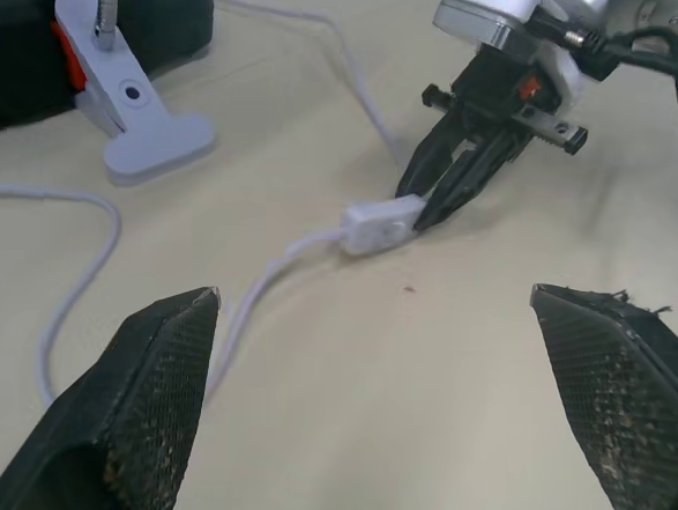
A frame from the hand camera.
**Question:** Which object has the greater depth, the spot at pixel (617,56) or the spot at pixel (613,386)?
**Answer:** spot at pixel (617,56)

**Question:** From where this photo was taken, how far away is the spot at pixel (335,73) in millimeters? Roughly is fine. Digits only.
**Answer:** 381

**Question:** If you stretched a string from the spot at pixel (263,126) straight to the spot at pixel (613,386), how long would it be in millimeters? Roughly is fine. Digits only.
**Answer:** 290

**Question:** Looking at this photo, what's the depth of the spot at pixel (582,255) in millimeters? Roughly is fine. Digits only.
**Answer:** 290

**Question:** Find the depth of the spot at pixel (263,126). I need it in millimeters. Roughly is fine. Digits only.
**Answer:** 322

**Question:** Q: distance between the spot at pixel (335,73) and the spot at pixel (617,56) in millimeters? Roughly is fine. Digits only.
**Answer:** 214

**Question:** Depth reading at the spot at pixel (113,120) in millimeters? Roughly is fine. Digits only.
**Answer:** 287

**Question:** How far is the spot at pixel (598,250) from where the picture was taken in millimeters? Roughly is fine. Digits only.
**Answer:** 296

